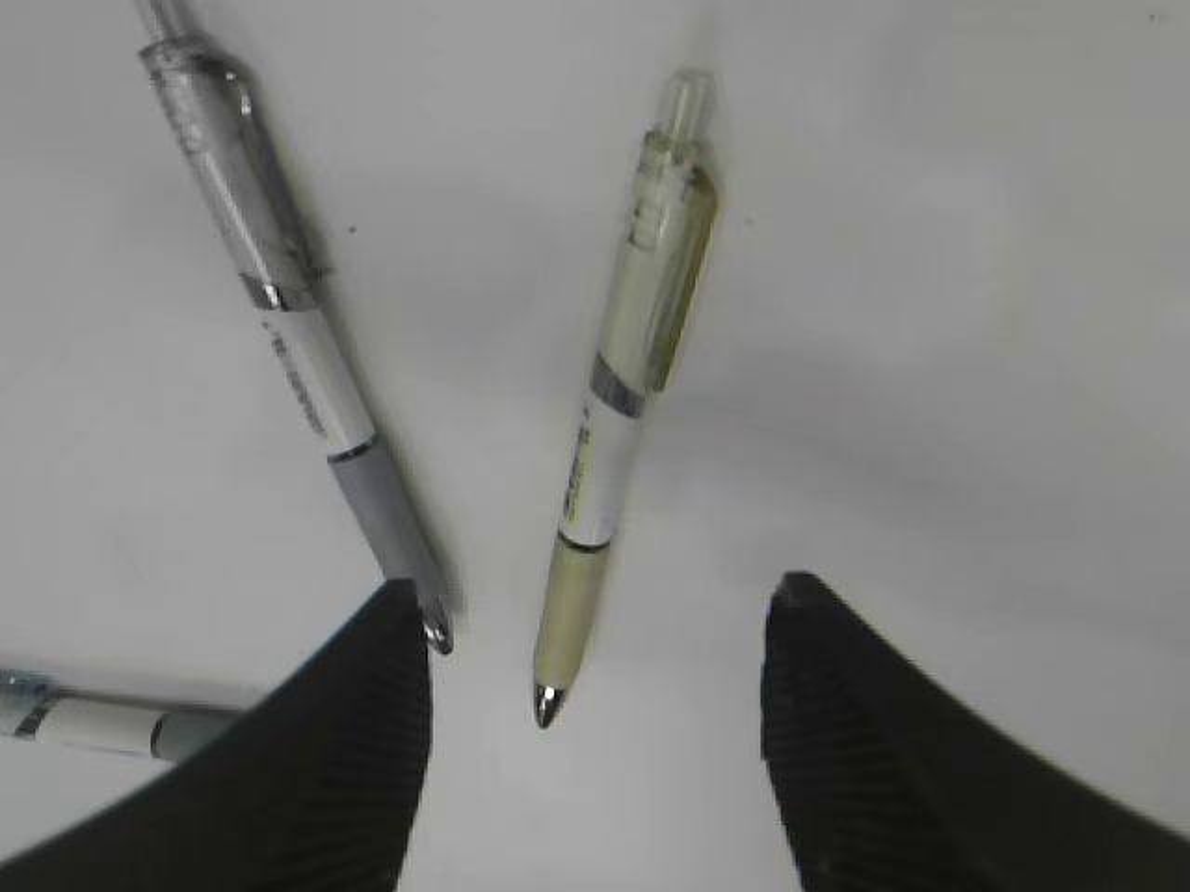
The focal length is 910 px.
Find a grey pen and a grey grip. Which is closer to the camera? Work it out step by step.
Grey pen: at (205, 88), depth ≈ 16.8 cm
Grey grip: at (374, 487), depth ≈ 19.5 cm
Compare the depths: 16.8 < 19.5
Answer: grey pen
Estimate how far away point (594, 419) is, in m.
0.18
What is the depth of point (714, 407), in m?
0.19
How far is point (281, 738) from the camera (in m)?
0.08
